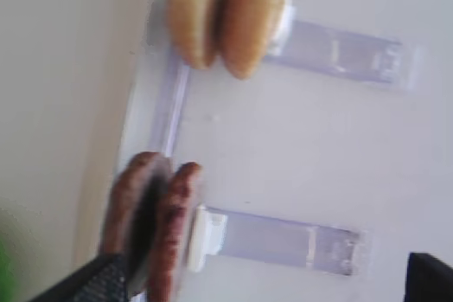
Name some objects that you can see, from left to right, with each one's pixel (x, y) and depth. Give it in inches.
brown sausage: [130, 225], 8.9 in
clear plastic dispenser tray: [271, 240], 12.6 in
clear plastic dispenser tray: [311, 47], 12.3 in

